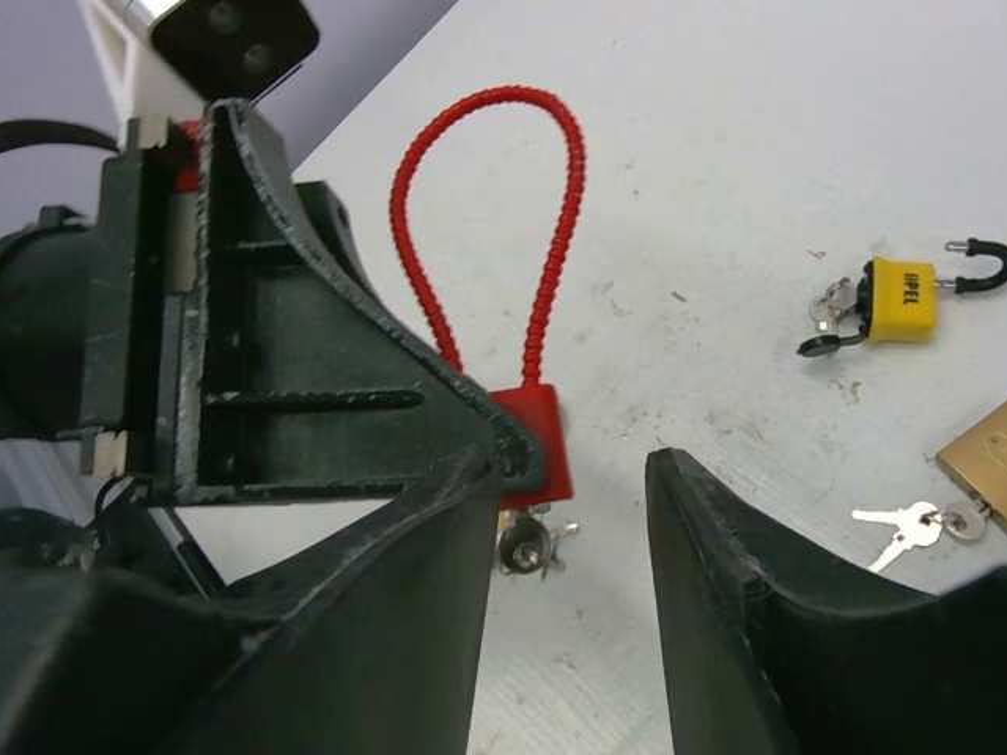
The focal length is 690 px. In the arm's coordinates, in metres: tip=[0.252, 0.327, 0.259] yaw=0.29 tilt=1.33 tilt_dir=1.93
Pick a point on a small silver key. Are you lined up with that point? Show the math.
Small silver key: pixel (914, 519)
Going straight down, the gripper lands at: (719, 606)
Error right in the picture ≈ 0.106 m
Error up in the picture ≈ 0.038 m
Picture right, in the arm's axes = (cos(yaw), sin(yaw)) = (cos(0.29), sin(0.29)) = (0.958, 0.286)
Picture up, in the arm's axes = (-sin(yaw), cos(yaw)) = (-0.286, 0.958)
Move = error right * picture right + error up * picture up = 0.106 * (0.958, 0.286) + 0.038 * (-0.286, 0.958) = (0.091, 0.067) m
Goal = tip + move = (0.252, 0.327) + (0.091, 0.067) = (0.343, 0.394) m
Length of the move = sqrt(0.091^2 + 0.067^2) = 0.113 m
Lined up (within 0.02 m)? 0.113 >= 0.02, so no
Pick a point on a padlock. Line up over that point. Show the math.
Padlock: pixel (891, 298)
Going straight down, the gripper lands at: (719, 606)
Error right in the picture ≈ 0.114 m
Error up in the picture ≈ 0.156 m
Picture right, in the arm's axes = (cos(yaw), sin(yaw)) = (cos(0.29), sin(0.29)) = (0.958, 0.286)
Picture up, in the arm's axes = (-sin(yaw), cos(yaw)) = (-0.286, 0.958)
Move = error right * picture right + error up * picture up = 0.114 * (0.958, 0.286) + 0.156 * (-0.286, 0.958) = (0.065, 0.182) m
Goal = tip + move = (0.252, 0.327) + (0.065, 0.182) = (0.317, 0.509) m
Length of the move = sqrt(0.065^2 + 0.182^2) = 0.193 m
Already lined up (within 0.02 m)? 0.193 >= 0.02, so no
